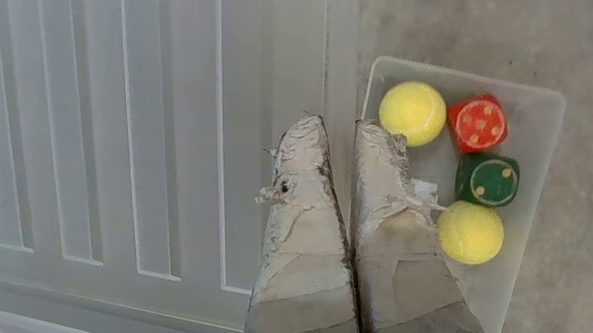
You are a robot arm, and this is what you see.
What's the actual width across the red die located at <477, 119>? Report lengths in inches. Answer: 2.1
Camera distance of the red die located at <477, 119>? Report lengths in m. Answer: 0.433
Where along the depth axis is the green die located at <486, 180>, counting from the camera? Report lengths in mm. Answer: 435
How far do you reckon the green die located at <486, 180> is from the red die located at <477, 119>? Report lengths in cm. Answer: 6.2
